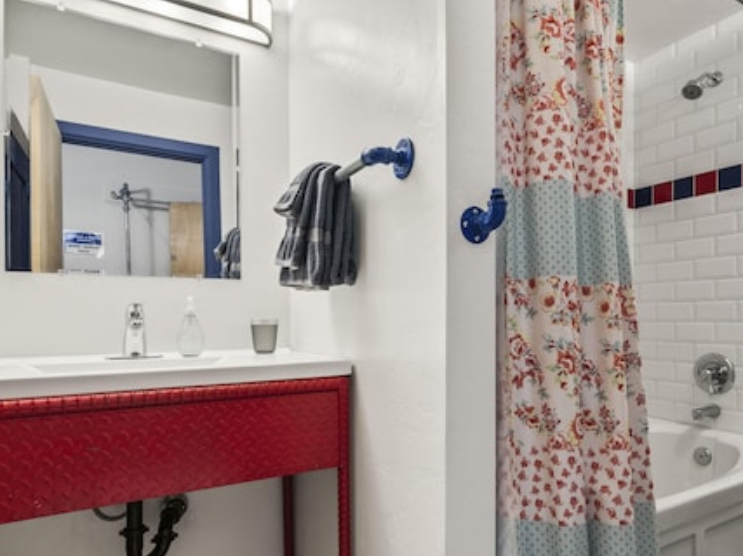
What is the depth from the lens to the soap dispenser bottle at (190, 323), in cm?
146.6
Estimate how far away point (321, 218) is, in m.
1.276
